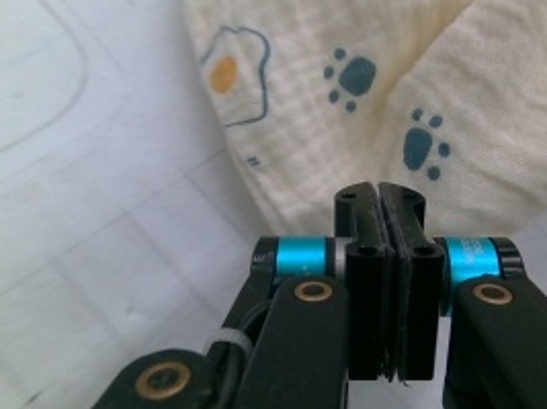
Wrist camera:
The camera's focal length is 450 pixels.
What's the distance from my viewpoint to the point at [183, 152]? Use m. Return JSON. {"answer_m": 0.135}
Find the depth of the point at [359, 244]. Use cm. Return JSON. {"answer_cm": 7.9}
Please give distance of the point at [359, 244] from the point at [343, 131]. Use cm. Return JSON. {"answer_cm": 5.0}
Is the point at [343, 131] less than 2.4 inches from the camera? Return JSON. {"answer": false}
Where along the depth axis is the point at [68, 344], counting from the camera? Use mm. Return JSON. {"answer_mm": 107}
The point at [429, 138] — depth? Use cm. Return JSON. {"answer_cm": 10.9}
